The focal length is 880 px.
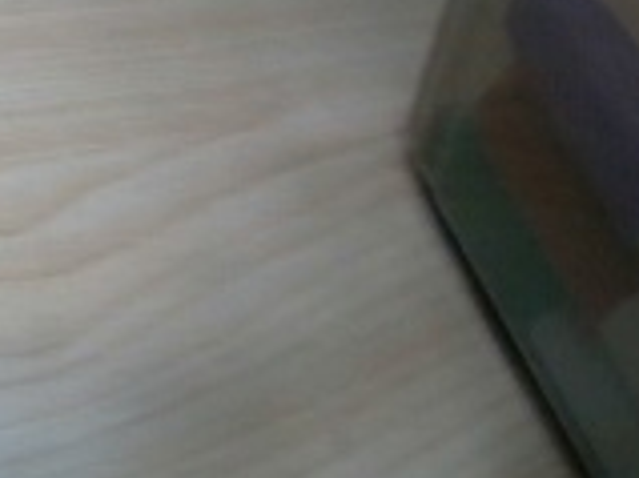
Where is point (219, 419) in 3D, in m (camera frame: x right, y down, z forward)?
(-0.016, 0.029, 0.137)

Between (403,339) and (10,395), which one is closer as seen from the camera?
(10,395)

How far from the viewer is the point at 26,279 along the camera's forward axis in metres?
0.144

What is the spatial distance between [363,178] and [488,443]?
61 mm

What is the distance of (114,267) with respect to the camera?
15.1 cm

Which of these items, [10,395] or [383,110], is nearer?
[10,395]

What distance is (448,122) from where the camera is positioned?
0.170 m

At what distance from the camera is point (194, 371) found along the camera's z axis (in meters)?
0.142

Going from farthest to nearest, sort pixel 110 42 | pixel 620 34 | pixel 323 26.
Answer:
1. pixel 323 26
2. pixel 110 42
3. pixel 620 34

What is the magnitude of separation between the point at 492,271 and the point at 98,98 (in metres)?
0.085

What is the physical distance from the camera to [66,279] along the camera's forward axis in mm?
146

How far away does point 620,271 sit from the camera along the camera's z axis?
12.0cm

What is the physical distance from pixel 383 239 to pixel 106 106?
6.2 cm

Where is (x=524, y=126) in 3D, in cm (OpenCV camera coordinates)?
(3.3, -1.8, 14.3)

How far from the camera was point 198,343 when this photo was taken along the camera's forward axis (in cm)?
14.5

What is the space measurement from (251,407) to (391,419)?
2.4 cm

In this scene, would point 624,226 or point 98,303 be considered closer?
point 624,226

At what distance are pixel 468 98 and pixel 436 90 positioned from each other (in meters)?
0.011

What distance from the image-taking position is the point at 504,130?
150 millimetres

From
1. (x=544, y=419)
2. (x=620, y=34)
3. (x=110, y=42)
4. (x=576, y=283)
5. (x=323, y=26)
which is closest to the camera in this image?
(x=620, y=34)

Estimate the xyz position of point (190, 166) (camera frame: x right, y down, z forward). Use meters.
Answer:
(-0.025, -0.014, 0.171)

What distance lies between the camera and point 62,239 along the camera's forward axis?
5.96 inches

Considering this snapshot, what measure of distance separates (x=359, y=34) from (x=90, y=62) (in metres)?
0.067
